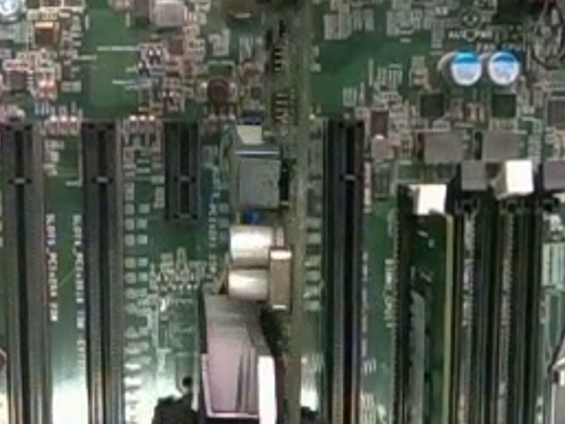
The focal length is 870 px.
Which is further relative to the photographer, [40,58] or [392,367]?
[392,367]

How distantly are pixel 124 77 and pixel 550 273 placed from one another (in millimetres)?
123

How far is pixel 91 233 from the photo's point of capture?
0.721ft

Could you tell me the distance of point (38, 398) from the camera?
0.22 meters

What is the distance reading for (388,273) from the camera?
9.09 inches

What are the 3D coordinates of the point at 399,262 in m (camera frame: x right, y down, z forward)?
(0.030, 0.013, 0.231)

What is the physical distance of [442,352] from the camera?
23.4cm

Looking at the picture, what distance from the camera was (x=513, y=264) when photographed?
0.23 metres

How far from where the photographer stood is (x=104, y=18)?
8.43 inches

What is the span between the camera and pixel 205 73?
21.9cm

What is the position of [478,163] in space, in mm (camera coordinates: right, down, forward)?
(47, -12, 215)

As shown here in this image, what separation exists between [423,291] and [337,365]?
30 mm

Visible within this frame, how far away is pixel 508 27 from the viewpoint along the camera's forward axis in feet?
0.74

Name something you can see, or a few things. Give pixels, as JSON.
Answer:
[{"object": "gpu", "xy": [242, 403]}]

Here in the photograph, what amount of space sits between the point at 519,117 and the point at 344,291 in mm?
64

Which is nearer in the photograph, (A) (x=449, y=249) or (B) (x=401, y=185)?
(A) (x=449, y=249)

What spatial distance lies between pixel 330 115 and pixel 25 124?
0.255ft
